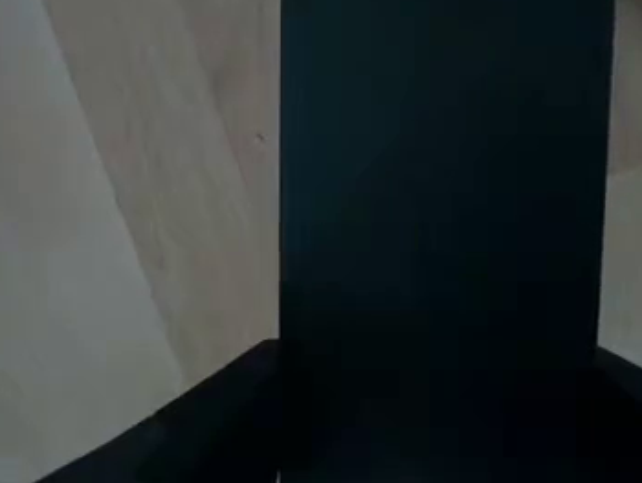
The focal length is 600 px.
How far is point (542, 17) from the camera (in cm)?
8.5
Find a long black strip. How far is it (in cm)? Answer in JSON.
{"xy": [446, 22], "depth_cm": 8.5}
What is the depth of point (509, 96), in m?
0.09
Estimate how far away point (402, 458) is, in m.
0.09
